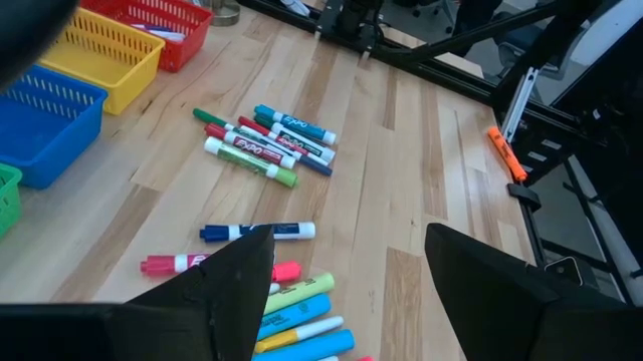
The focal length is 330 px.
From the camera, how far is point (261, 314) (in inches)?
3.61

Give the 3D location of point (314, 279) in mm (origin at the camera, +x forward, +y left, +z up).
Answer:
(329, 9, -97)

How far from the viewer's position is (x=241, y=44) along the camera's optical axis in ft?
1.853

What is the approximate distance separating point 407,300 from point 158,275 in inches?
10.20

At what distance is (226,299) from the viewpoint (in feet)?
0.218

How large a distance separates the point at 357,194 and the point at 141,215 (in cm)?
25.5

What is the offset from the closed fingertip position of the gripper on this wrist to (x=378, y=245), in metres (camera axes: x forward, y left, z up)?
(0.288, -0.057, -0.056)

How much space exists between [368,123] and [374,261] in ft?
0.814

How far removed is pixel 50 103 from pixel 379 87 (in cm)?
49.5

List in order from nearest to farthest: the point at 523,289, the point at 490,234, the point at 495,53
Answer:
1. the point at 523,289
2. the point at 490,234
3. the point at 495,53

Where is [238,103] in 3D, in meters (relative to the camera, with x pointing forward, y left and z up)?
(0.472, 0.123, 0.116)

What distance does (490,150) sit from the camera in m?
0.607

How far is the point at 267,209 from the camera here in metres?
0.380

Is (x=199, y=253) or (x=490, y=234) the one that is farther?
(x=490, y=234)

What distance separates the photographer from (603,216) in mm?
2150

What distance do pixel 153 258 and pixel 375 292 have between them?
22.7cm

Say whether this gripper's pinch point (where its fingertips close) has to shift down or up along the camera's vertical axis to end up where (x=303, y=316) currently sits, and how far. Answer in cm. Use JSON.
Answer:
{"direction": "down", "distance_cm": 10.5}

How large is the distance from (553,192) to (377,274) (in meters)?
2.430

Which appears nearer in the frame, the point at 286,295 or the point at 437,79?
the point at 286,295

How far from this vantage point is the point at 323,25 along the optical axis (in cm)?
64.9

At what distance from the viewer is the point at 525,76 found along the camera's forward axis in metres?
0.643

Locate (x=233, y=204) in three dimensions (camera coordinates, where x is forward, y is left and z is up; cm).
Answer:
(37.0, 10.2, -2.3)

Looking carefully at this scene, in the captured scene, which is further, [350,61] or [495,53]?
[495,53]

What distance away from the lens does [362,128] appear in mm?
526

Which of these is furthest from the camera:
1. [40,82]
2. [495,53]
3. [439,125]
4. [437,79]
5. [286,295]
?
[495,53]

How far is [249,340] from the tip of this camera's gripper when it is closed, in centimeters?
4.5

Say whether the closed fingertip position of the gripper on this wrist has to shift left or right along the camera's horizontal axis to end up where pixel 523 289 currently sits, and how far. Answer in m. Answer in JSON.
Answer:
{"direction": "right", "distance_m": 0.029}
